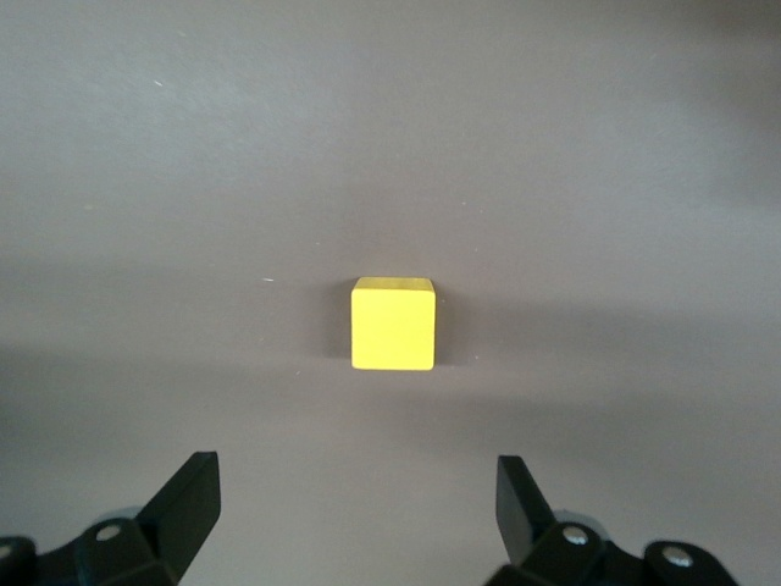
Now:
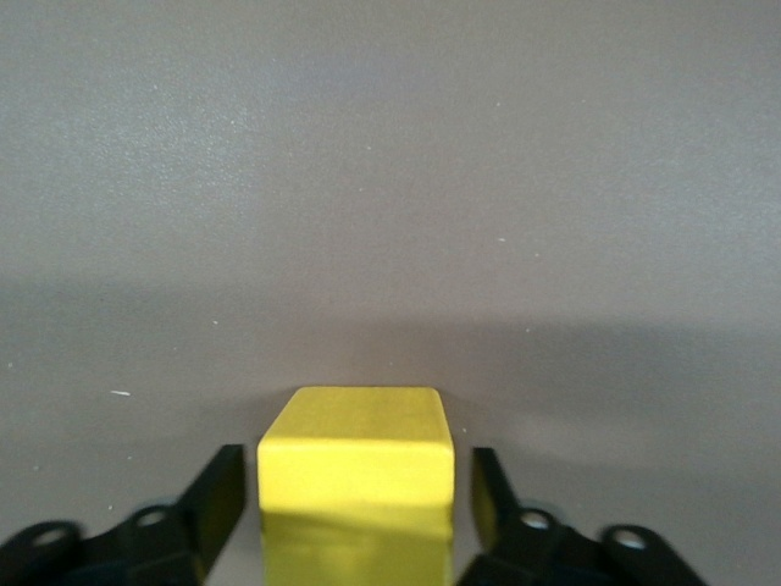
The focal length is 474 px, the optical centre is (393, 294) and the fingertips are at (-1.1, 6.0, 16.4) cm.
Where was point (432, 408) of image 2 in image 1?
[427, 284]
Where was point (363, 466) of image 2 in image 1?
[397, 300]
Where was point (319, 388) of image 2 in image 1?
[370, 277]
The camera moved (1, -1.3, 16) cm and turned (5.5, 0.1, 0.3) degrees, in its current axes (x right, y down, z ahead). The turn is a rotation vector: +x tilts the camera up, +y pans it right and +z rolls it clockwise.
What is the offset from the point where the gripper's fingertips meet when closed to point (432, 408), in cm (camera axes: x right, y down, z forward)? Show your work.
Match in image 1: (427, 284)
Lens distortion: small
With the camera's turn undone = (427, 284) rotated by (-5.5, -0.1, -0.3) degrees = (426, 329)
Parallax in y = 329 − 408 = -79 px
Pixels from centre = 329 − 294 = 35 px
Depth = (focal length × move down − pixels from centre × move ahead) / parallax = (474 × (-1.3) − 35 × 16) / (-79) = (-616.2 − 560) / (-79) = -1176.2 / (-79) = 14.9 cm
Right of the camera = (x − centre x) × depth / focal length = (432 − 393) × 14.9 / 474 = 1.2 cm
Down from the camera = (y − centre y) × depth / focal length = (408 − 294) × 14.9 / 474 = 3.6 cm
Offset = (right, down, depth) − fingertips = (1.2, 3.6, 14.9) − (-1.1, 6.0, 16.4) = (2.3, -2.4, -1.5) cm
Between the fingers? no
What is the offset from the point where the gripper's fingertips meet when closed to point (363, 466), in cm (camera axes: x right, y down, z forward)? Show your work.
Match in image 1: (397, 300)
Lens distortion: small
With the camera's turn undone = (397, 300) rotated by (-5.5, -0.1, -0.3) degrees = (396, 346)
Parallax in y = 346 − 466 = -120 px
Pixels from centre = 346 − 294 = 52 px
Depth = (focal length × move down − pixels from centre × move ahead) / parallax = (474 × (-1.3) − 52 × 16) / (-120) = (-616.2 − 832) / (-120) = -1448.2 / (-120) = 12.1 cm
Right of the camera = (x − centre x) × depth / focal length = (363 − 393) × 12.1 / 474 = -0.8 cm
Down from the camera = (y − centre y) × depth / focal length = (466 − 294) × 12.1 / 474 = 4.4 cm
Offset = (right, down, depth) − fingertips = (-0.8, 4.4, 12.1) − (-1.1, 6.0, 16.4) = (0.3, -1.6, -4.3) cm
Between the fingers? no
